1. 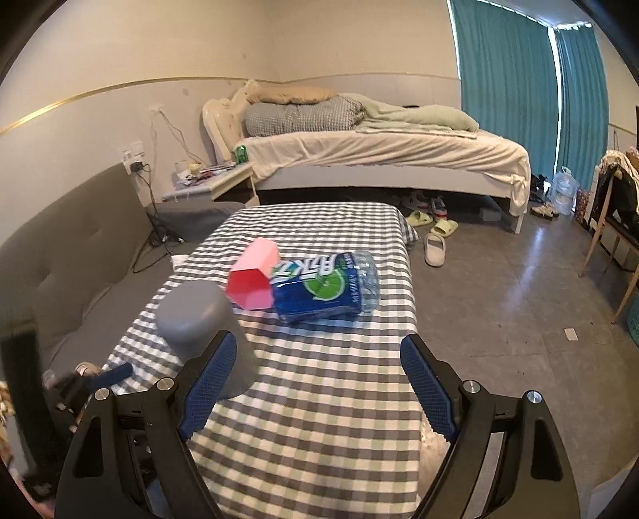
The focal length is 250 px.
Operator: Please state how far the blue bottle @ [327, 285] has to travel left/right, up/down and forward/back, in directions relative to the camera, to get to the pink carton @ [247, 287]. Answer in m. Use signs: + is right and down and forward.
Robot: -0.09, +0.01, +0.04
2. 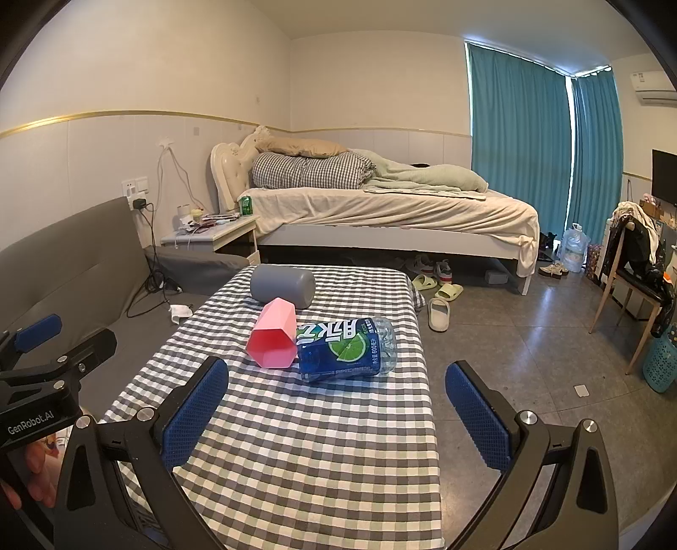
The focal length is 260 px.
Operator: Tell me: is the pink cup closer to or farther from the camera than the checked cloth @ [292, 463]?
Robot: farther
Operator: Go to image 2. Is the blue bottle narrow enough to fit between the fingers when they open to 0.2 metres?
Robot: Yes.
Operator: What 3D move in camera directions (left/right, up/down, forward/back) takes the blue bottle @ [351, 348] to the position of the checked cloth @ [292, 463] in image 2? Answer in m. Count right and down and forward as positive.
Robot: -0.06, +0.10, -0.08
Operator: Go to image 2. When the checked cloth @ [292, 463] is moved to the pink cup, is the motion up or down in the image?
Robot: up
